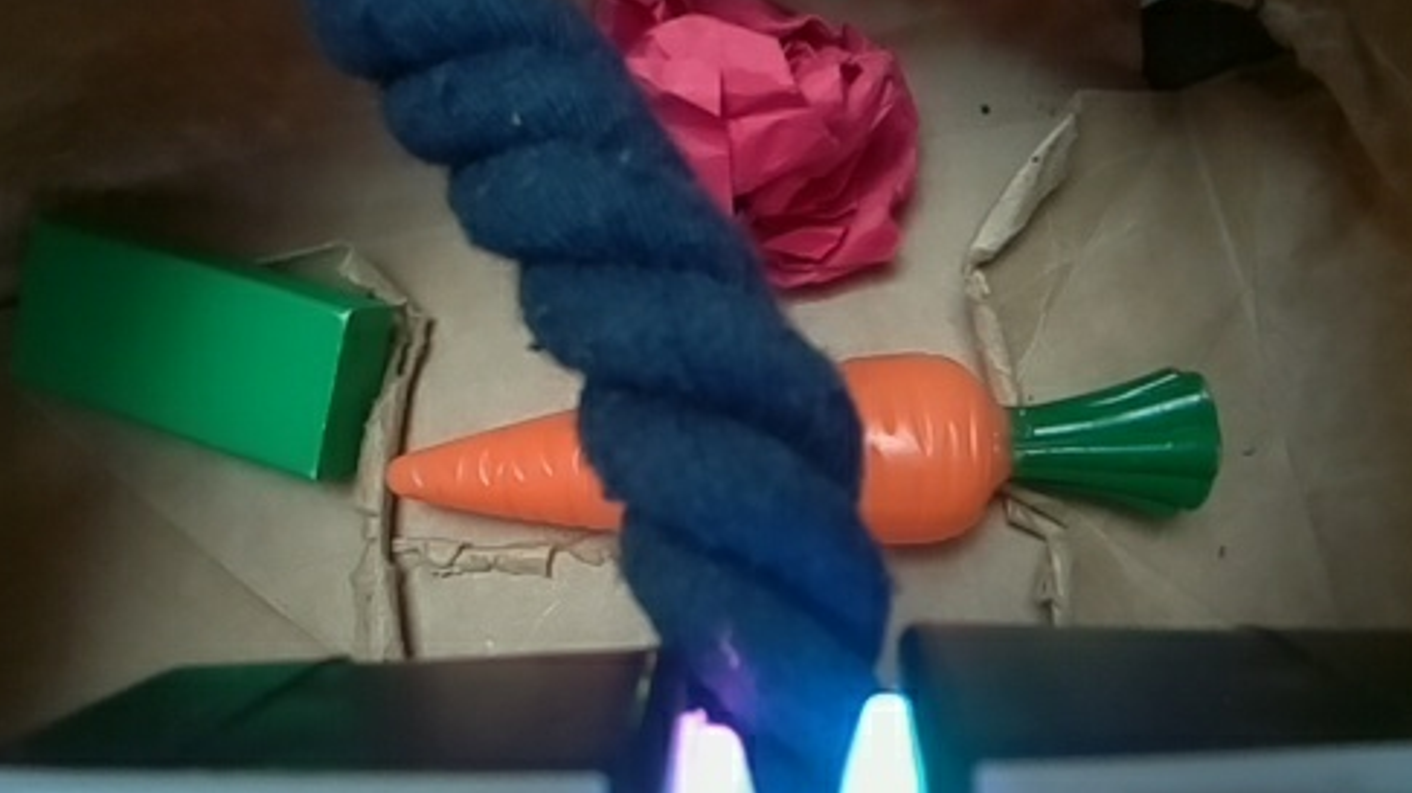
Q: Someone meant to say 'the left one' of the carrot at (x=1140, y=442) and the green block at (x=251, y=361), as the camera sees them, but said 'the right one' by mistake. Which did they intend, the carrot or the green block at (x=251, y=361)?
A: the green block
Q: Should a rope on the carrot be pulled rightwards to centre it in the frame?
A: no
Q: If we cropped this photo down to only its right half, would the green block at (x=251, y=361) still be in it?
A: no
